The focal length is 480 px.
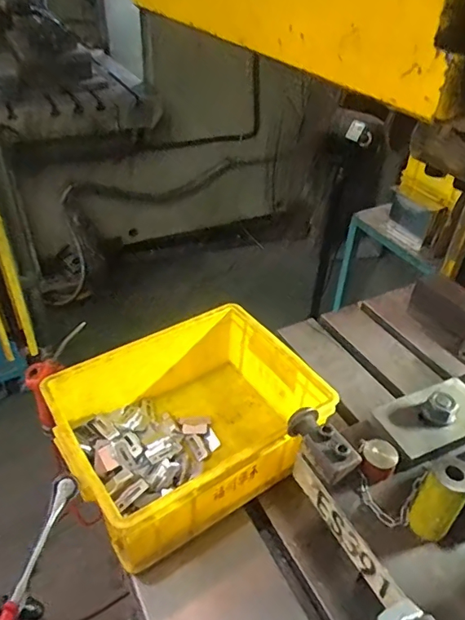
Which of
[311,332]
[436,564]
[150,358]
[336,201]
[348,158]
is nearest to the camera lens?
[436,564]

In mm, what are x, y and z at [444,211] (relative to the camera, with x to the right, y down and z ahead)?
(620, -288, 1406)

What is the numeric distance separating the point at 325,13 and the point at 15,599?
56.7cm

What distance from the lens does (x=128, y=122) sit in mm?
2440

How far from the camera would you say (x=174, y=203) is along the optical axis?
2864 mm

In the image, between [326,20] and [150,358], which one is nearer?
[326,20]

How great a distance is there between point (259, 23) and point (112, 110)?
2.32 m

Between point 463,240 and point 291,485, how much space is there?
828mm

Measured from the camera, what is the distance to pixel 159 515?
21.06 inches

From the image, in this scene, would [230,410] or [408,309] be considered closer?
[230,410]

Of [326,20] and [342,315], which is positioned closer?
[326,20]

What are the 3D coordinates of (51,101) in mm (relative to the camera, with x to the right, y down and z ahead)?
(-775, -894, 2058)

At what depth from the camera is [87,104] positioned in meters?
2.19

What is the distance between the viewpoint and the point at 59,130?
7.413 feet

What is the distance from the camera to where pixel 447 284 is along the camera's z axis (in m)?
1.08

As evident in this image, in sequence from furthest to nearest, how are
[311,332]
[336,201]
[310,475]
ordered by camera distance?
[336,201]
[311,332]
[310,475]

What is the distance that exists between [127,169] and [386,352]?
2016 mm

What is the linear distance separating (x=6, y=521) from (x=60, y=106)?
171.6 cm

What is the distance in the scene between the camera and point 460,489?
0.46 meters

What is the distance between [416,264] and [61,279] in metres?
1.82

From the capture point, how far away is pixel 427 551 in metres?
0.50

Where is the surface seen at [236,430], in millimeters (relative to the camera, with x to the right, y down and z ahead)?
(6, 191, 761)

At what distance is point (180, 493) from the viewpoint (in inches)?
21.32
